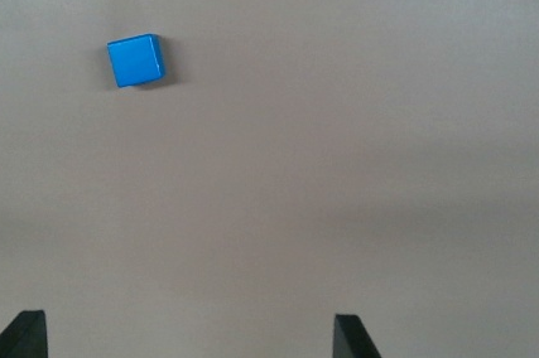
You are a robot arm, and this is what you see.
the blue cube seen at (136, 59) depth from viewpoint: 0.527m
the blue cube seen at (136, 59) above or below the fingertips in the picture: above
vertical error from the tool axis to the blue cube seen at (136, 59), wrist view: up by 0.112m
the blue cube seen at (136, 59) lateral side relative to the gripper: left
